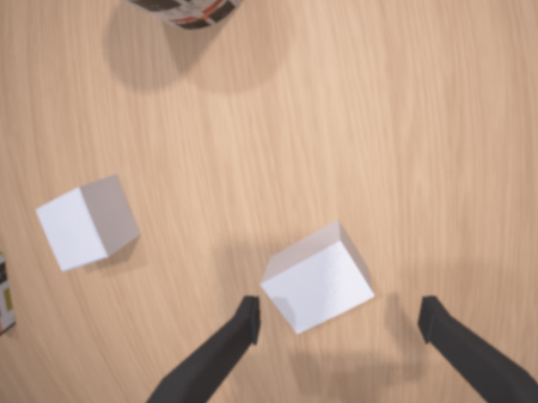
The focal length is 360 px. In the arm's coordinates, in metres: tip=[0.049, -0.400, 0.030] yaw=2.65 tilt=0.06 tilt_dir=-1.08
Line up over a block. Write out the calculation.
Block: pixel (317, 278)
Where the gripper would land: (340, 282)
Offset right in the image ≈ -0.013 m
Offset up in the image ≈ 0.003 m
Image right, in the arm's axes = (cos(yaw), sin(yaw)) = (cos(2.65), sin(2.65)) = (-0.882, 0.472)
Image up, in the arm's axes = (-sin(yaw), cos(yaw)) = (-0.472, -0.882)
Move = offset right × image right + offset up × image up = -0.013 × (-0.882, 0.472) + 0.003 × (-0.472, -0.882) = (0.010, -0.009) m
Goal = tip + move = (0.049, -0.400) + (0.010, -0.009) = (0.059, -0.409) m
Distance to move = √(0.010² + (-0.009)²) = 0.013 m
Lined up before moving (within 0.02 m)? 0.013 < 0.02, so yes
